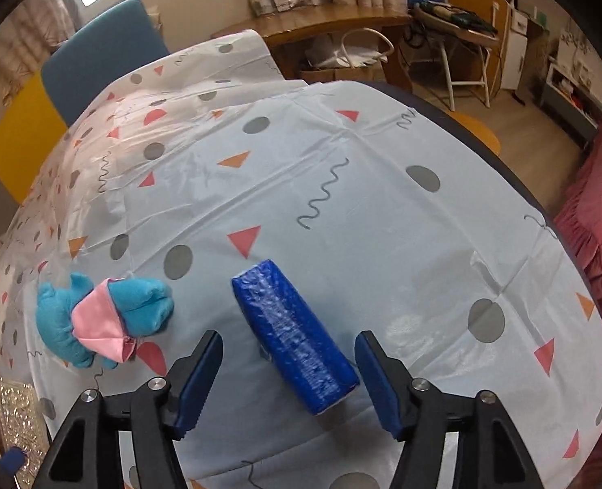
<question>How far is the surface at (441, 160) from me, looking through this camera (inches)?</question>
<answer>7.5 in</answer>
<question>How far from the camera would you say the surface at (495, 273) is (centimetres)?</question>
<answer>13.7 cm</answer>
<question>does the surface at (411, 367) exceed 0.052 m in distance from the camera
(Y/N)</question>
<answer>Y</answer>
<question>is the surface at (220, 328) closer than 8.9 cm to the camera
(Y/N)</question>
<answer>N</answer>
